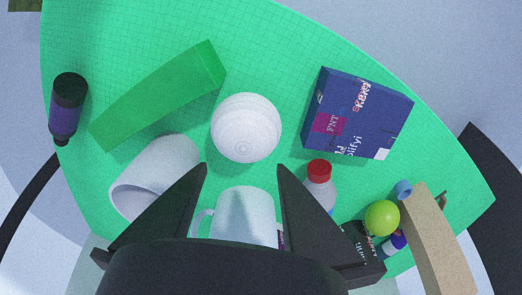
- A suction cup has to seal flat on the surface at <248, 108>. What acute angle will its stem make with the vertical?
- 61 degrees
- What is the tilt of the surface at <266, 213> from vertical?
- 2 degrees
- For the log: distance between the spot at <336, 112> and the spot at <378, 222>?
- 0.215 m
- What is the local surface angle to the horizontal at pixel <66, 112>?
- 44 degrees
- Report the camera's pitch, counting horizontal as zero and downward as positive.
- 53 degrees
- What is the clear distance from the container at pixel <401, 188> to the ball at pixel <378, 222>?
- 0.010 m
